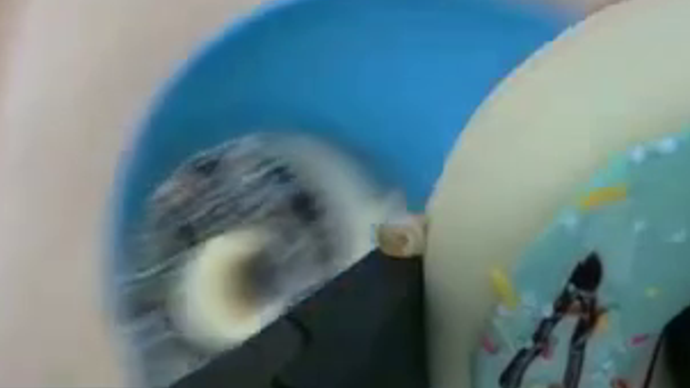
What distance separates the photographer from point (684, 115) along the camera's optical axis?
0.228ft

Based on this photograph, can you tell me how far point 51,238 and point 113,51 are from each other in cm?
8.1

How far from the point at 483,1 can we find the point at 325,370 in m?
0.143

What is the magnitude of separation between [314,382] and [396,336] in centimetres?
1.6

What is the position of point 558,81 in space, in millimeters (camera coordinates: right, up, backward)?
(24, 13, -81)

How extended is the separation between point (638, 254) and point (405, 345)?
0.027m

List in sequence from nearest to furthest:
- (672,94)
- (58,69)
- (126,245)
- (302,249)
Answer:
(672,94), (302,249), (126,245), (58,69)

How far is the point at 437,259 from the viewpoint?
8.9cm

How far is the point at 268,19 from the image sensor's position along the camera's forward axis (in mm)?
209

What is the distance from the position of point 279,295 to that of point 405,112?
6.4cm

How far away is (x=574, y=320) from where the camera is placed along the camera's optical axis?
7.8 cm

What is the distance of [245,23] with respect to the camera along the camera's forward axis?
8.29 inches

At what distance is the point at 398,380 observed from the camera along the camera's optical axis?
0.081 metres

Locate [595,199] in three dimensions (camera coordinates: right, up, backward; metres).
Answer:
(0.025, -0.001, -0.071)

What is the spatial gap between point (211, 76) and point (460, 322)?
0.506 ft

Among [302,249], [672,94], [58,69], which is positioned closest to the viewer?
[672,94]

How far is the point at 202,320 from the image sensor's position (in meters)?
0.226

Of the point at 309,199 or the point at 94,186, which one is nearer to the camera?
the point at 309,199

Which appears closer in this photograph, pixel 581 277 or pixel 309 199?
pixel 581 277

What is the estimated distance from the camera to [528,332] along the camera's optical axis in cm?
7.9

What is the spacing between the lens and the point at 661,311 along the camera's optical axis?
3.09 inches

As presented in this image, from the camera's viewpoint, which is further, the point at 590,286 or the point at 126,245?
the point at 126,245

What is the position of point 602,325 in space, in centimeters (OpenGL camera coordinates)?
(2.8, -1.4, -7.9)
